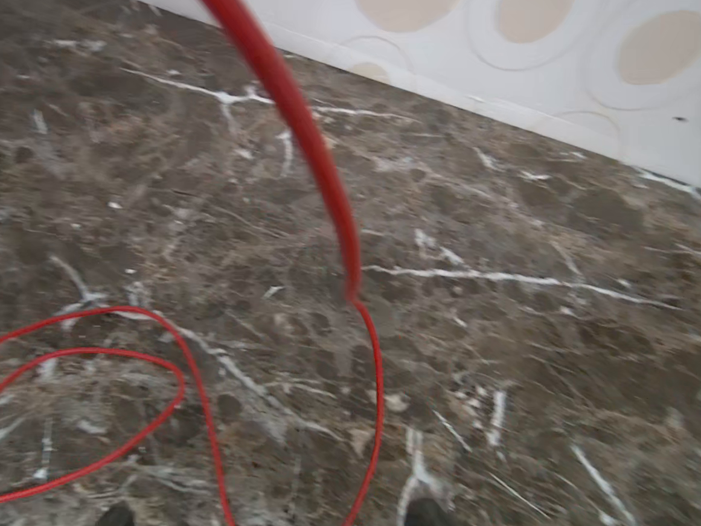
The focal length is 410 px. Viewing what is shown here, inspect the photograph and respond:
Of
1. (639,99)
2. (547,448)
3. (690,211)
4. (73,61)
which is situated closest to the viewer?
(547,448)

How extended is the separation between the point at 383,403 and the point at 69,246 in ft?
0.786

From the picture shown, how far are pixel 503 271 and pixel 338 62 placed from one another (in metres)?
0.259

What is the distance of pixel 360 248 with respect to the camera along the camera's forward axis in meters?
0.332

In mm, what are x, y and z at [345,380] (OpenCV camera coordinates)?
(-5, 74, 272)

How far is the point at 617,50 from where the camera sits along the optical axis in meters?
0.415

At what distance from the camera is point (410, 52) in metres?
0.435

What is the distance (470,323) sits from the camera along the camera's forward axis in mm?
327

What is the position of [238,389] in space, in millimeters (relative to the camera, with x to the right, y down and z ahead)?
(-72, 76, 246)

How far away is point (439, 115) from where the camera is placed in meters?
0.447

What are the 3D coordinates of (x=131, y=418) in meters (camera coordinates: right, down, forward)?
(-0.130, 0.087, 0.217)

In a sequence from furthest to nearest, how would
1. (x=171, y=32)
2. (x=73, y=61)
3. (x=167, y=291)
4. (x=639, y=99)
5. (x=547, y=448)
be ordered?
(x=639, y=99) > (x=171, y=32) > (x=73, y=61) > (x=547, y=448) > (x=167, y=291)

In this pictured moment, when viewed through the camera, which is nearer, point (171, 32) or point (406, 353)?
point (406, 353)

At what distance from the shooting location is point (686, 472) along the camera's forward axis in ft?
1.038

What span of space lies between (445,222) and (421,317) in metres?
0.094

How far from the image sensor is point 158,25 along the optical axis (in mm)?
401

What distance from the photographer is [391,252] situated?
0.340m

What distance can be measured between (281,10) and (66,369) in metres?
0.372

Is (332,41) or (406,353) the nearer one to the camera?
(406,353)

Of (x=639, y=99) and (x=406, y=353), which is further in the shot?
(x=639, y=99)

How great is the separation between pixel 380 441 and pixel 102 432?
0.169m

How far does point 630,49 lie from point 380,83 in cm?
20.9

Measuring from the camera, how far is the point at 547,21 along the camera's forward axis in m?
0.404
